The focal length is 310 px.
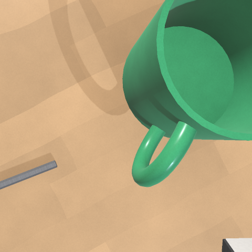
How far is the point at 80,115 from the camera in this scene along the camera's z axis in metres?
0.219

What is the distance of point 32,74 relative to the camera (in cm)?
21.4

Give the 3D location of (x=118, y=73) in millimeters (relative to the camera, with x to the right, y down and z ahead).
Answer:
(-6, -38, 225)

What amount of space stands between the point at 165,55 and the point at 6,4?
0.385ft

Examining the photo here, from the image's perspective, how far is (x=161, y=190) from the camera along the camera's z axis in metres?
0.227

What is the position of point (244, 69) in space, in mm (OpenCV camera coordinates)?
(80, -38, 221)

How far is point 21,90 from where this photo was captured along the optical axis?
0.213 metres

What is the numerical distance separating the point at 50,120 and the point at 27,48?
53 mm

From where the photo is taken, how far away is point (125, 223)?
0.222 meters

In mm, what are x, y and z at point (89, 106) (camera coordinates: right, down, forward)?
(-26, -14, 220)

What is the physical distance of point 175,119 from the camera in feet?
0.514

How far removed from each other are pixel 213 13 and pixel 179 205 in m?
0.131

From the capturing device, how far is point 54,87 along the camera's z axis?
21.7 cm

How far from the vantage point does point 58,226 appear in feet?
0.702

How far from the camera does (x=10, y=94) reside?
0.693 feet
